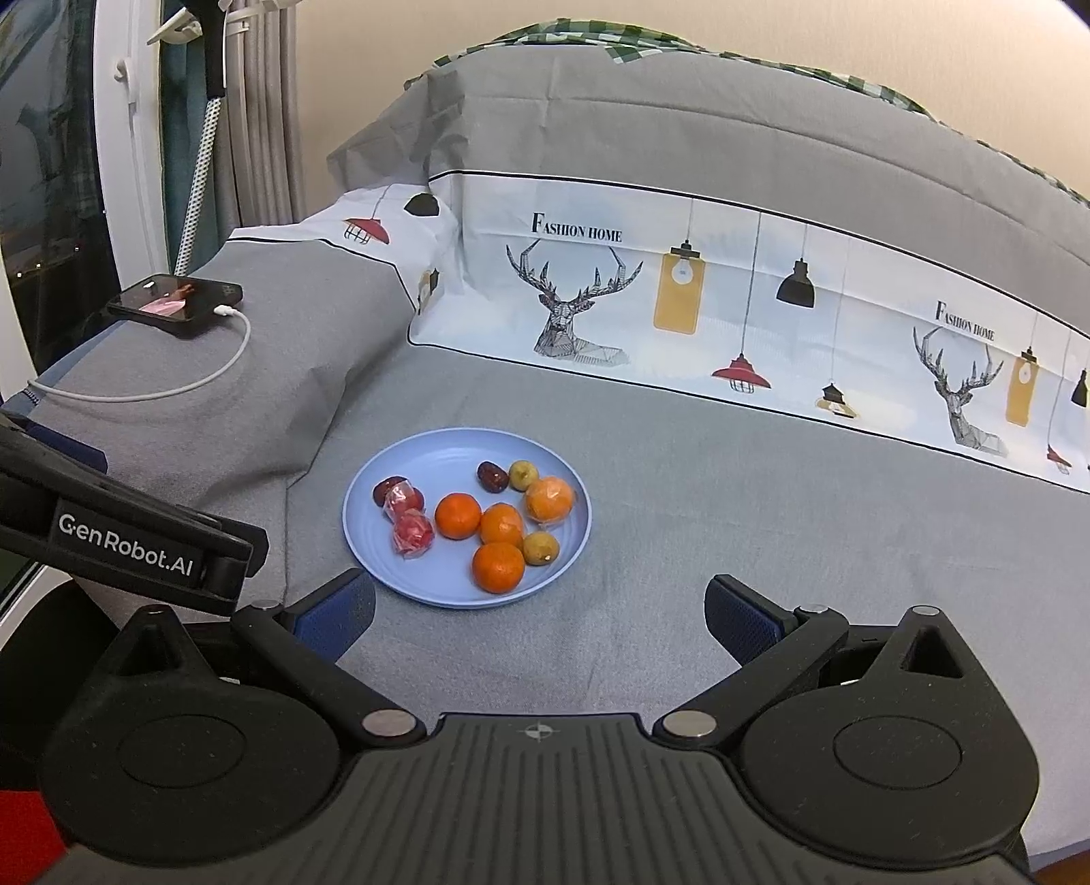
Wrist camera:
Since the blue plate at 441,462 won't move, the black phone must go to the right in the image to meet it.
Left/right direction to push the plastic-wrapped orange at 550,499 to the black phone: left.
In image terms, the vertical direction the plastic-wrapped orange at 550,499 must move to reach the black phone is up.
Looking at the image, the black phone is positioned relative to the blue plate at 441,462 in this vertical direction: up.
